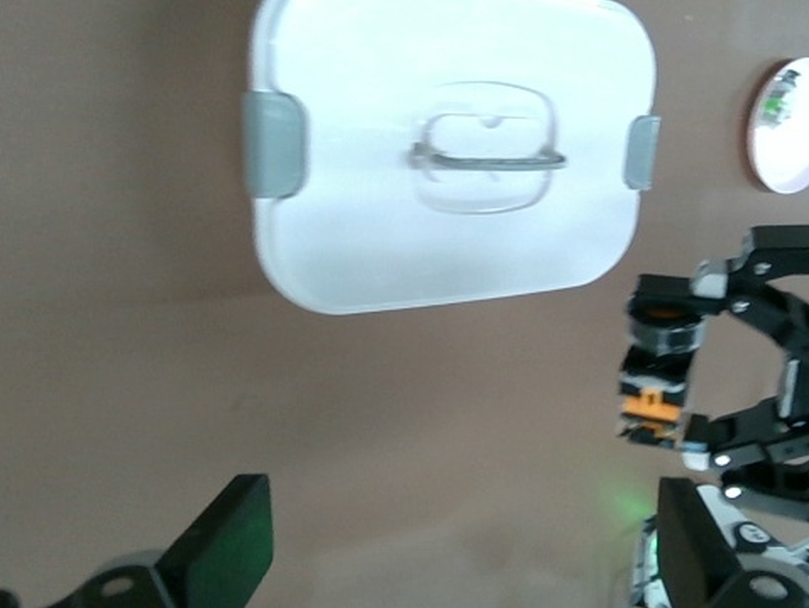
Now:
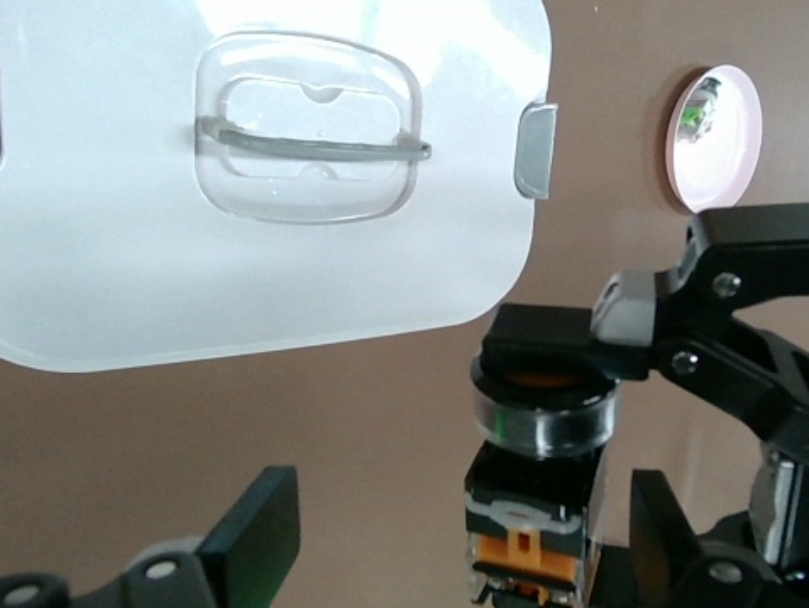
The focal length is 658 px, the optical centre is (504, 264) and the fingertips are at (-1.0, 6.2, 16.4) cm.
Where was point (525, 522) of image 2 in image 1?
[653, 387]
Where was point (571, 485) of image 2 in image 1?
[678, 368]
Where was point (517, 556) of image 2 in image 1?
[646, 407]
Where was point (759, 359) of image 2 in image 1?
[780, 306]
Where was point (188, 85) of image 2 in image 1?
[409, 124]
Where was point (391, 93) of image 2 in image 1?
[536, 118]
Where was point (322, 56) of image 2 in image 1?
[491, 95]
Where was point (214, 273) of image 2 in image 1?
[420, 249]
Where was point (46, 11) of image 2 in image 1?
[334, 83]
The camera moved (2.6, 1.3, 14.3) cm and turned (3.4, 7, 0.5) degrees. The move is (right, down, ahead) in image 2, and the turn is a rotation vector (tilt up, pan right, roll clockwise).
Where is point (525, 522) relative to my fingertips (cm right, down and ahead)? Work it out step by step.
Same point in image 1: (653, 387)
Lens distortion: small
Corrected for the turn = (653, 387) rotated by (-3.4, -7, -0.5) degrees = (573, 424)
Shift in y = 424 - 522 = -98 px
Pixels from centre = 424 - 264 = 160 px
Depth = (focal length * move down - pixels from centre * move ahead) / shift = (658 * 1.3 - 160 * 14.3) / (-98) = (855.4 - 2288) / (-98) = -1432.6 / (-98) = 14.6 cm
Right of the camera = (x - centre x) * depth / focal length = (525 - 504) * 14.6 / 658 = 0.5 cm
Down from the camera = (y - centre y) * depth / focal length = (522 - 264) * 14.6 / 658 = 5.7 cm
From the fingertips = (right, down, depth) - fingertips = (0.5, 5.7, 14.6) - (-1.0, 6.2, 16.4) = (1.5, -0.5, -1.8) cm
Between the fingers? yes
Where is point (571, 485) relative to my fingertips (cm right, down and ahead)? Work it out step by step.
Same point in image 1: (678, 368)
Lens distortion: small
Corrected for the turn = (678, 368) rotated by (-3.4, -7, -0.5) degrees = (597, 404)
Shift in y = 404 - 485 = -81 px
Pixels from centre = 404 - 264 = 140 px
Depth = (focal length * move down - pixels from centre * move ahead) / shift = (658 * 1.3 - 140 * 14.3) / (-81) = (855.4 - 2002) / (-81) = -1146.6 / (-81) = 14.2 cm
Right of the camera = (x - centre x) * depth / focal length = (571 - 504) * 14.2 / 658 = 1.4 cm
Down from the camera = (y - centre y) * depth / focal length = (485 - 264) * 14.2 / 658 = 4.8 cm
From the fingertips = (right, down, depth) - fingertips = (1.4, 4.8, 14.2) - (-1.0, 6.2, 16.4) = (2.4, -1.4, -2.2) cm
Between the fingers? maybe
